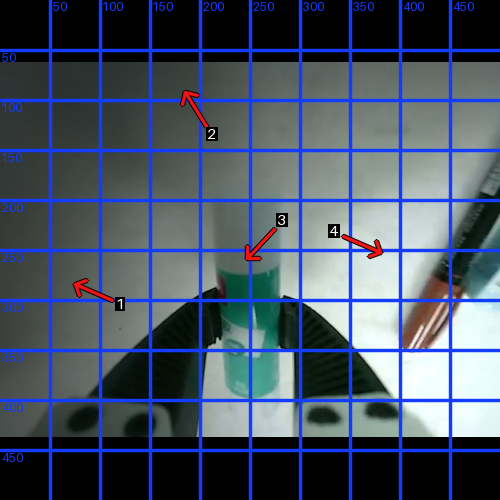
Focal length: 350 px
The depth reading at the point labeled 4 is 172 mm.
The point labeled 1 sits 175 mm from the camera.
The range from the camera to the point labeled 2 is 139 mm.
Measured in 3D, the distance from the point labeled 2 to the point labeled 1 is 106 mm.
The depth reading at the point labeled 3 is 119 mm.
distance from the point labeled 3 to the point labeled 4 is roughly 82 mm
